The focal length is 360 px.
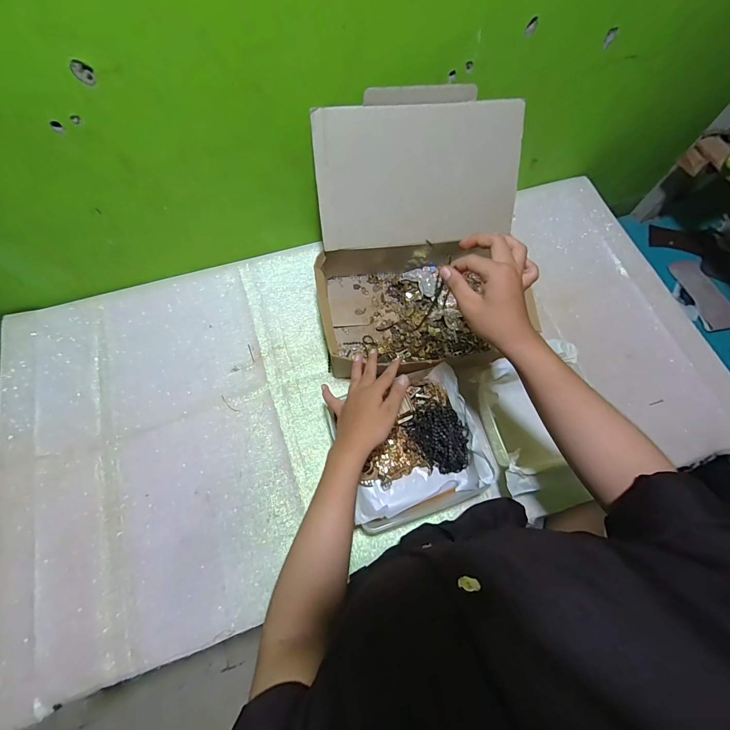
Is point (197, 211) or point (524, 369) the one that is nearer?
point (524, 369)

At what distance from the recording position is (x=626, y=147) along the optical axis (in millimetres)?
776

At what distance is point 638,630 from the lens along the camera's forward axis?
0.199m

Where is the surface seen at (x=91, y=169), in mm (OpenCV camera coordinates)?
(-360, -257, 470)

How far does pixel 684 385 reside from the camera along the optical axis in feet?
1.984

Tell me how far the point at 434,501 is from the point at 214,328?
0.476 m

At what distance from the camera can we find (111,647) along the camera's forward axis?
0.467 meters

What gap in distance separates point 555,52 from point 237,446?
78.2cm

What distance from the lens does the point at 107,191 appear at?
0.501 m

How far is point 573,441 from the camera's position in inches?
14.20

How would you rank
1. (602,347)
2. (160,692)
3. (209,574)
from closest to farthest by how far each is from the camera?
(209,574) → (602,347) → (160,692)

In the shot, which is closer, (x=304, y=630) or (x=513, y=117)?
(x=304, y=630)

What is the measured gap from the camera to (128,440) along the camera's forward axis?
0.573 meters

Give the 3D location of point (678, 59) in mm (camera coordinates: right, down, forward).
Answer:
(527, -513, 599)

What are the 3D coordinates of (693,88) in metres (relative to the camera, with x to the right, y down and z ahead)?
(0.620, -0.521, 0.673)

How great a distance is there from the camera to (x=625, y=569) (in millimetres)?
231

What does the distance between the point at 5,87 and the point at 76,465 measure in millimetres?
482

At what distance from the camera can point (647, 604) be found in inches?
8.25

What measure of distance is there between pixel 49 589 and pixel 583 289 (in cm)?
98.4

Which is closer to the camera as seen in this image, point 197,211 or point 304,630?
point 304,630

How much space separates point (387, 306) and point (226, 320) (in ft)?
0.968

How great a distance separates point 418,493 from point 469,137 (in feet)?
1.767

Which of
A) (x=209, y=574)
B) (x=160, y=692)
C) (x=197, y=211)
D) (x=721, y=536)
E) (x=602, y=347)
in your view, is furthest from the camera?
(x=160, y=692)
